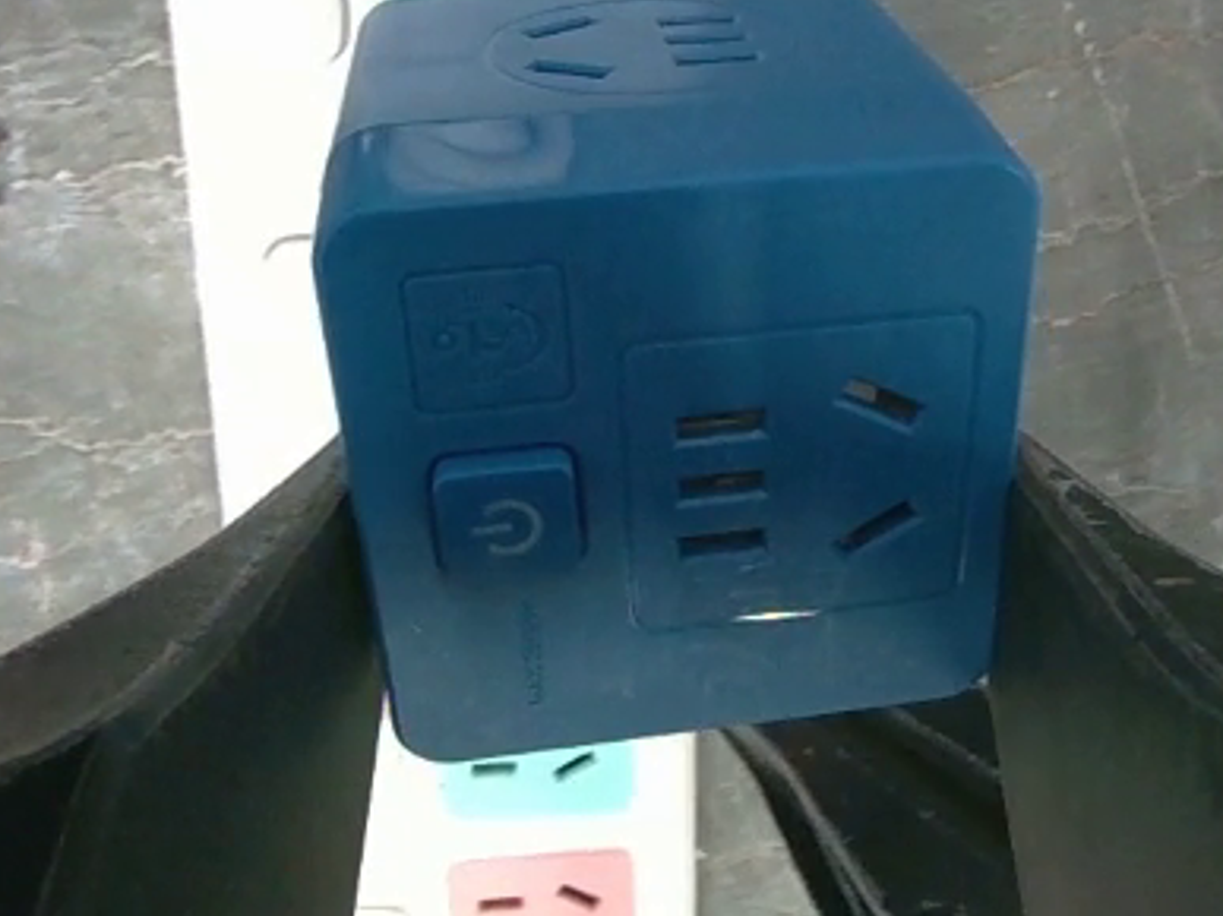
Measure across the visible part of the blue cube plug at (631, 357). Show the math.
True size ≈ 5.7 cm
Edge pixels: (335, 390), (1026, 313)
Size in pixels = √((1026 - 335)² + (390 - 313)²) = 695 px
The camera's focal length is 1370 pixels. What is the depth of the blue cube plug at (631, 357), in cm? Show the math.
Distance from the camera = focal length · true size / size in pixels = 1370 · 5.7 / 695 = 11.2 cm
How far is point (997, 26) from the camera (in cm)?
24.4
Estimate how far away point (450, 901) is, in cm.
24.7
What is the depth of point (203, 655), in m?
0.087
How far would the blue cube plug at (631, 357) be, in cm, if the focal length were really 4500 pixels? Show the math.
Distance from the camera = focal length · true size / size in pixels = 4500 · 5.7 / 695 = 36.9 cm
